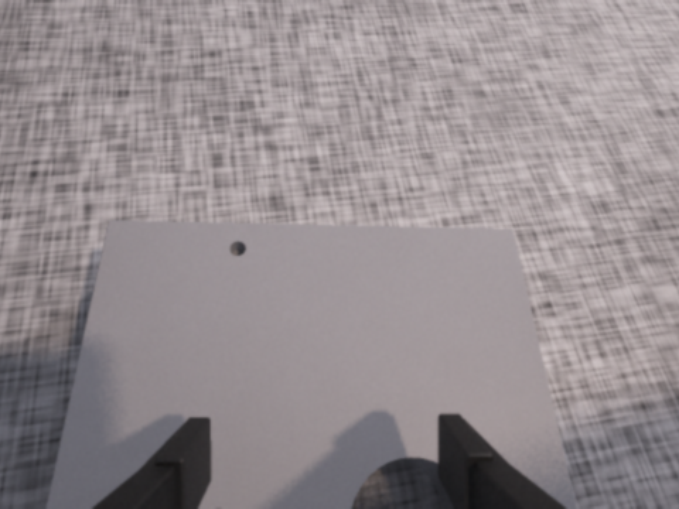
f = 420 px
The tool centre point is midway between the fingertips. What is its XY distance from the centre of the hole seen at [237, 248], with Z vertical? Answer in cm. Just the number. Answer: 7.1
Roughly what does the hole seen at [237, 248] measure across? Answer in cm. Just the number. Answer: 0.6
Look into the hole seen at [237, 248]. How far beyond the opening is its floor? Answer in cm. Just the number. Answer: 0.7
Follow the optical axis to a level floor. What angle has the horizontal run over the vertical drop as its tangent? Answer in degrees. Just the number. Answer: 25
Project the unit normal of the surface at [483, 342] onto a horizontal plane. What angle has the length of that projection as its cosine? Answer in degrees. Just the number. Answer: 90
